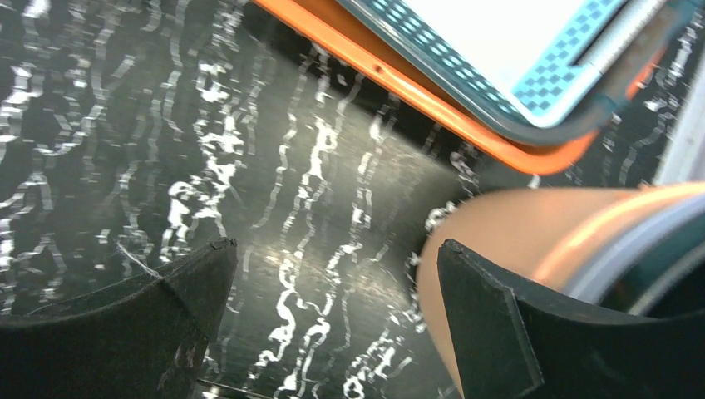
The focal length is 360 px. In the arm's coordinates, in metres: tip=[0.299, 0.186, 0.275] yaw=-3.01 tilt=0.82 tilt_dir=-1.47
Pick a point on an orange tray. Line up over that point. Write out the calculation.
Orange tray: at (397, 81)
Going straight down, the gripper lands at: (335, 207)
Gap right in the image ≈ 0.052 m
Gap up in the image ≈ 0.110 m
Image right, in the arm's axes = (cos(yaw), sin(yaw)) = (cos(-3.01), sin(-3.01)) = (-0.991, -0.131)
Image up, in the arm's axes = (-sin(yaw), cos(yaw)) = (0.131, -0.991)
Move = gap right · image right + gap up · image up = 0.052 · (-0.991, -0.131) + 0.110 · (0.131, -0.991) = (-0.037, -0.116) m
Target = tip + move = (0.299, 0.186) + (-0.037, -0.116) = (0.262, 0.070) m
Length of the move = √((-0.037)² + (-0.116)²) = 0.122 m
Already lined up (within 0.02 m)? 0.122 ≥ 0.02, so no
